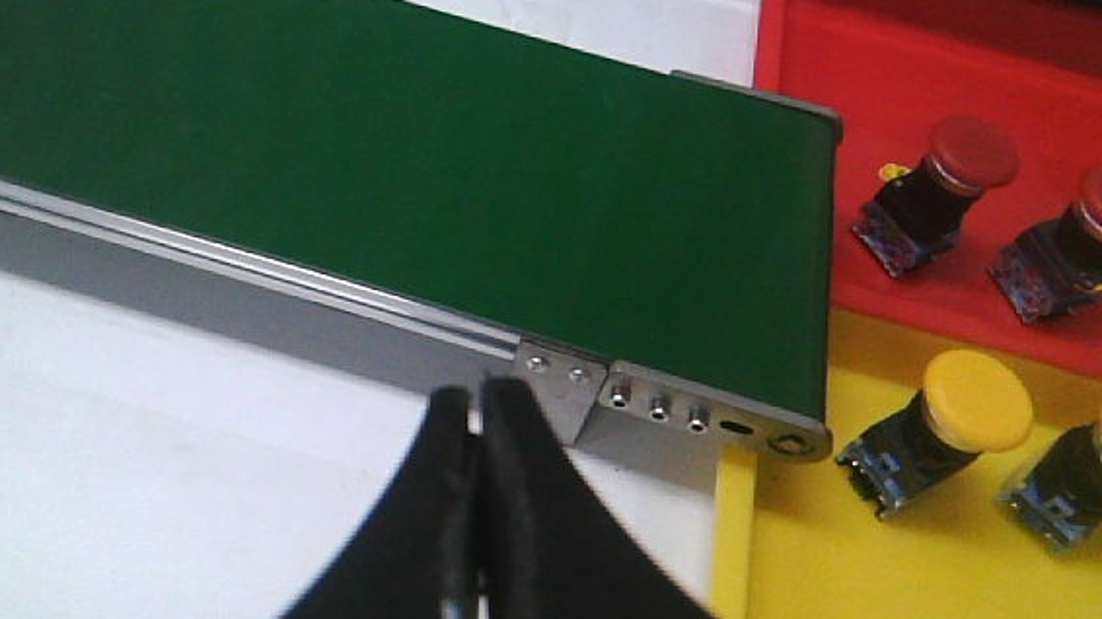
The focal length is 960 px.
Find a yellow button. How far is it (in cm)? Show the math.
Pixel: (978, 403)
Endpoints: (925, 400), (1030, 400)
Size in pixels = 1030 - 925 = 105 px
Actual size ≈ 3.6 cm
Depth = focal length · actual size / size in pixels = 960 · 3.6 / 105 = 32.9 cm
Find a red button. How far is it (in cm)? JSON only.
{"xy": [974, 150], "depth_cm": 40.8}
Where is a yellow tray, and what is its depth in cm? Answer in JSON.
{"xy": [943, 594], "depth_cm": 37.1}
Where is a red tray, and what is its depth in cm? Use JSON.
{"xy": [900, 43], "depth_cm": 56.1}
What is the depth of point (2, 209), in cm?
36.1
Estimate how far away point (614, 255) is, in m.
0.366
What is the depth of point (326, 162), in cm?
37.7
